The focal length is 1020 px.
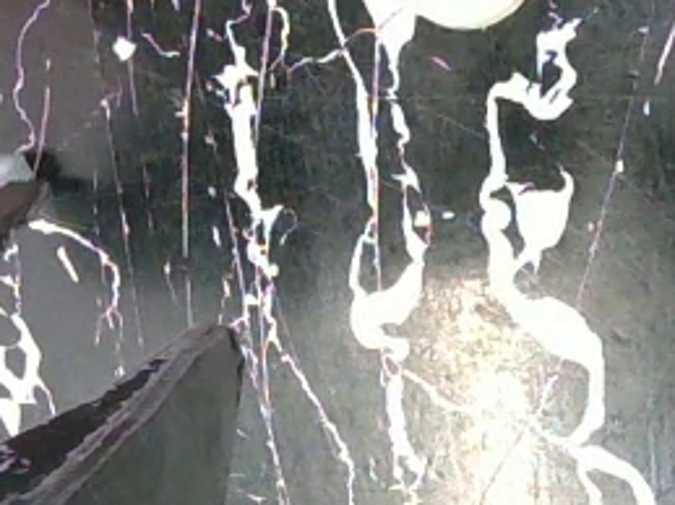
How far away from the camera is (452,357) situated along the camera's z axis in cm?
25.3

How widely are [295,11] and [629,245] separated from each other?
102 mm

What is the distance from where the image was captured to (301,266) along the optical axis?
0.269 metres

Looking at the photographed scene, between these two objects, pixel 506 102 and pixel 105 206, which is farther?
pixel 105 206

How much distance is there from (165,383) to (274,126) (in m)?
0.152

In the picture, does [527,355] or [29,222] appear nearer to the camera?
[527,355]

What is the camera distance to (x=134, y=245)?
0.963 feet

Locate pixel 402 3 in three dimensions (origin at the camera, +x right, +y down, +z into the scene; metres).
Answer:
(0.016, -0.060, 0.245)

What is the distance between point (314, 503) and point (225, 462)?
14.2 cm

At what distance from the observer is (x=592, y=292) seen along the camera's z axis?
0.767 feet

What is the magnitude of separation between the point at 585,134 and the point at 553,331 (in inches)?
1.88

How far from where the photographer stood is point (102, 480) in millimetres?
97

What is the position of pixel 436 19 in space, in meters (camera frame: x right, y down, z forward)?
(0.024, -0.055, 0.239)

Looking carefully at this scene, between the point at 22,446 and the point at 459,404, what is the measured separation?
163 mm

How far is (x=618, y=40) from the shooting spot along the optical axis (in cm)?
22.2

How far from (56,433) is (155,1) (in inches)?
7.50

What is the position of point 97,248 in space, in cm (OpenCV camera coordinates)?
(-6.6, -0.1, 30.0)

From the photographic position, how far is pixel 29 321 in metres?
0.316

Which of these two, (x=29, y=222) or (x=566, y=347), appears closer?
(x=566, y=347)

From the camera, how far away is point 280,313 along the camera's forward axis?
0.275m

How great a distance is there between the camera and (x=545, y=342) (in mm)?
241
